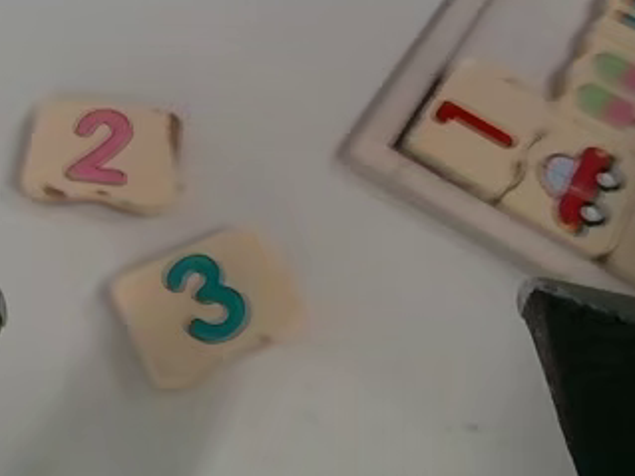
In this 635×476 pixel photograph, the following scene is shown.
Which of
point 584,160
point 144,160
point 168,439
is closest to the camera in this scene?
point 168,439

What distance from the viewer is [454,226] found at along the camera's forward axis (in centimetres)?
19.2

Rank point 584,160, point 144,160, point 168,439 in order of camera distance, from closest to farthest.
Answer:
point 168,439 → point 144,160 → point 584,160

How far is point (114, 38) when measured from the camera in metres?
0.197

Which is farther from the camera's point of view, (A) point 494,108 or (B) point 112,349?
(A) point 494,108

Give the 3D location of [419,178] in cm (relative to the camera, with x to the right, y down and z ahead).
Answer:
(2.4, -1.4, 19.5)

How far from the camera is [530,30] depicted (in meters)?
0.228

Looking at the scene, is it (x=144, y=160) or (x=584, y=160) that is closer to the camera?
(x=144, y=160)

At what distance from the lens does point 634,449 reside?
85 millimetres

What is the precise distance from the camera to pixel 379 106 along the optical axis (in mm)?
204

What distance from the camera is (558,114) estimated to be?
0.212 metres

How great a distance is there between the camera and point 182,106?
19.1cm

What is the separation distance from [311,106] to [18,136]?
73 mm

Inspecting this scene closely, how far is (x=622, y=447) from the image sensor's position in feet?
0.284

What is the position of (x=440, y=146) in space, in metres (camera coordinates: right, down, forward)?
(0.029, -0.022, 0.198)

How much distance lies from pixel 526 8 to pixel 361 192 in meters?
0.083

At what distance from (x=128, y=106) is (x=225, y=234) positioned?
4.2 centimetres

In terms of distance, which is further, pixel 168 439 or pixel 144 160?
pixel 144 160

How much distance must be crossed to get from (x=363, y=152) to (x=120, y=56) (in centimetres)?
6.6

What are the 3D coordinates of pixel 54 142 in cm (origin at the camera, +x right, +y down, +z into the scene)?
(-6.1, -2.2, 17.7)

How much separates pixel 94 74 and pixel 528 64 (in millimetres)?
116

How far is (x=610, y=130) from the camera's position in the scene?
0.213m

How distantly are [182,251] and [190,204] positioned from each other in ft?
0.049
